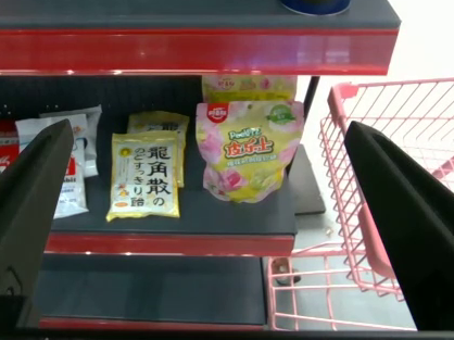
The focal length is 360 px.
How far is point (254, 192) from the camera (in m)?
0.67
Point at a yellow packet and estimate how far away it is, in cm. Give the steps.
Location: (143, 151)
Endpoints: (112, 176), (175, 175)
Size in the image = √((175 - 112)² + (176 - 175)²) = 63 px
True size ≈ 12.2 cm
Depth = focal length × true size / size in the image = 360 × 12.2 / 63 = 69.7 cm
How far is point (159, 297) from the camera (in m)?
0.99
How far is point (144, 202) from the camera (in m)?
0.66
